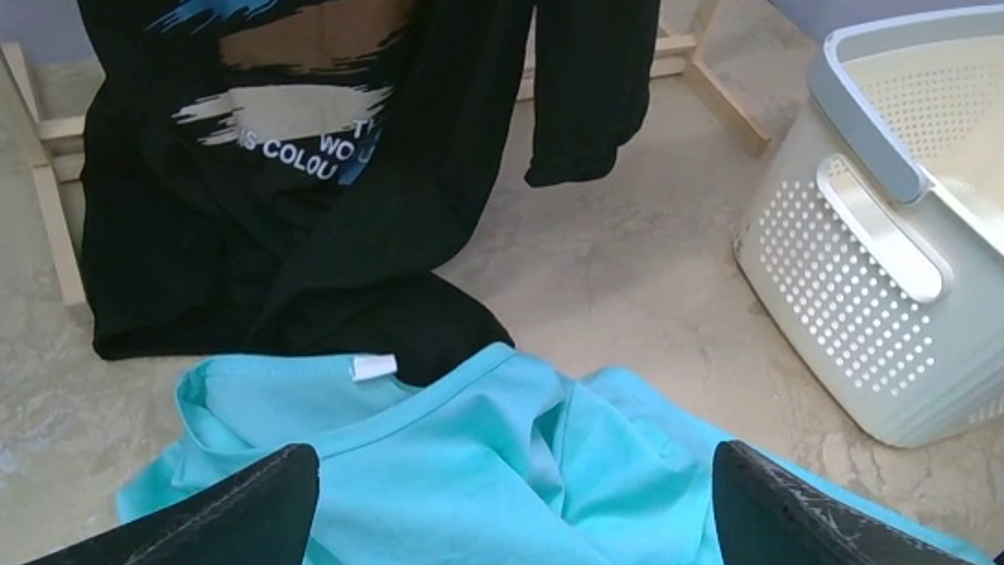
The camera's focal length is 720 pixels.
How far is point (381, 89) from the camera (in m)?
0.448
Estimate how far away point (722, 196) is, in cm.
66.8
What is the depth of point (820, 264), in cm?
51.5
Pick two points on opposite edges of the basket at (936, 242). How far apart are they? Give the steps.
True size ~ 31.9 cm
Edges: (935, 13), (935, 440)
Size in the image = 440 - 13 = 427 px
